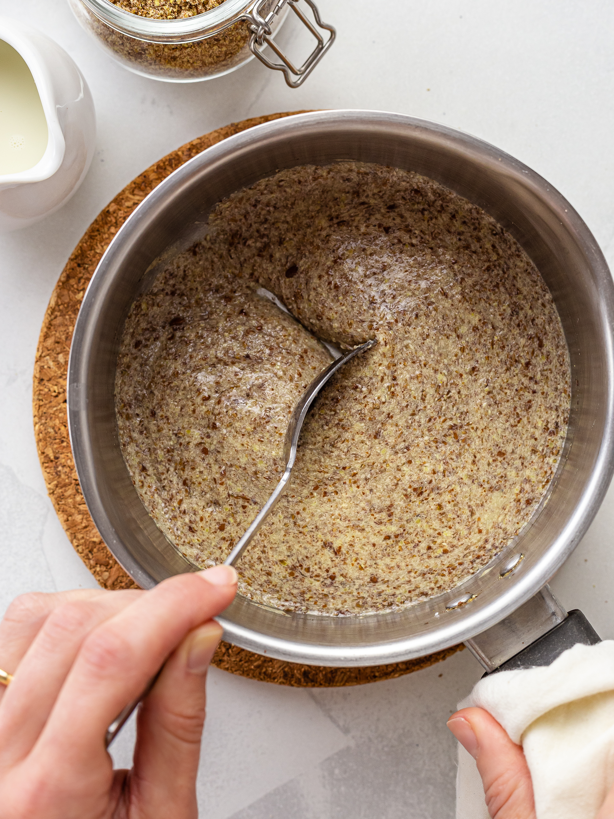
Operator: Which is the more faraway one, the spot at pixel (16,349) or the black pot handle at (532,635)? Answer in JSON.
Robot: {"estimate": "spot at pixel (16,349)"}
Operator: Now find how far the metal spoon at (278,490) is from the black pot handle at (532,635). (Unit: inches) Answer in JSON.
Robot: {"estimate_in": 3.6}
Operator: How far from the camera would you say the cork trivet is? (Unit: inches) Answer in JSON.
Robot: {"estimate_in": 12.5}
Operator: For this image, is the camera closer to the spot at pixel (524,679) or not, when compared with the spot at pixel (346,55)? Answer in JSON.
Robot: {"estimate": true}
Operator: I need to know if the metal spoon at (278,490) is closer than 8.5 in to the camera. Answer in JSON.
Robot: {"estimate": false}
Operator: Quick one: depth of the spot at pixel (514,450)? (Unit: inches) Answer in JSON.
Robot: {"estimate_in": 11.9}
